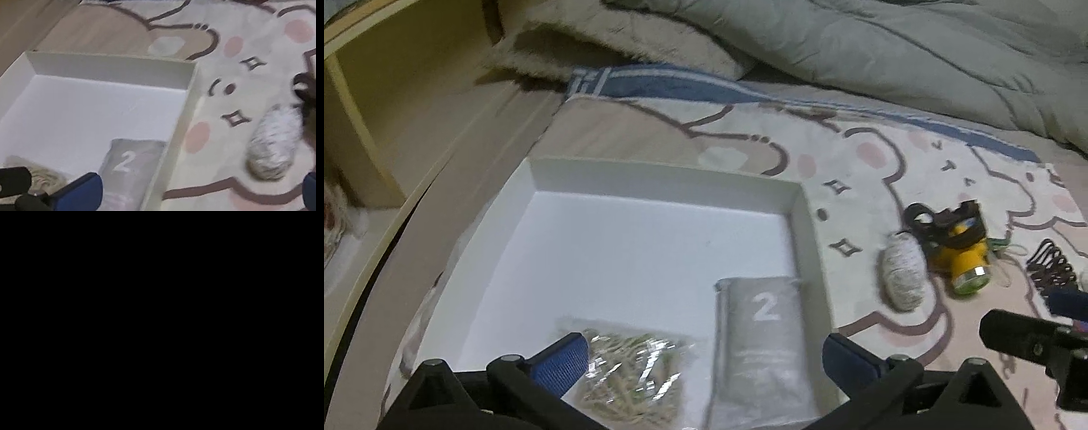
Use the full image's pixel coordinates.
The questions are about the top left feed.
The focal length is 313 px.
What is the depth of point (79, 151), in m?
0.376
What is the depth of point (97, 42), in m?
0.549
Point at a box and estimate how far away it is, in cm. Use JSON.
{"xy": [111, 61], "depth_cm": 43.9}
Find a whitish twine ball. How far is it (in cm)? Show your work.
Position in the image: (276, 145)
Opposite edges: (251, 133), (297, 148)
Size in pixels = sqrt((297 - 251)**2 + (148 - 133)**2) = 48 px
Real size ~ 5.0 cm
Distance from the camera = focal length * real size / size in pixels = 313 * 5.0 / 48 = 32.6 cm
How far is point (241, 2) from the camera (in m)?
0.531
